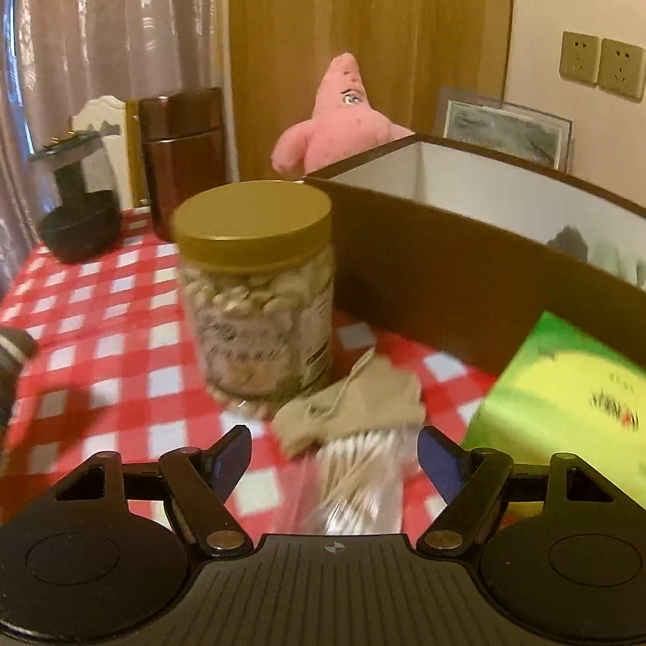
Suppose the image is rotated 180 degrees. Which of the nut jar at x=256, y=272 or the green tissue pack would end up nearer the bottom edge?
the nut jar
Which of the green tissue pack or the pink plush toy would a wiper moving downward from the image's top border reach sooner?
the pink plush toy
From the viewpoint of someone facing the lens, which side is the nut jar on when compared to the green tissue pack, left or right?
right
If someone said the nut jar is farther from the camera than the pink plush toy, would they be wrong or right?
wrong
If a detector's box for the pink plush toy landed squarely on the green tissue pack, is the box displaced to the left or right of where it belongs?
right
If pixel size alone were used to judge real size, would that method overestimate or underestimate the green tissue pack relative to the pink plush toy?
overestimate
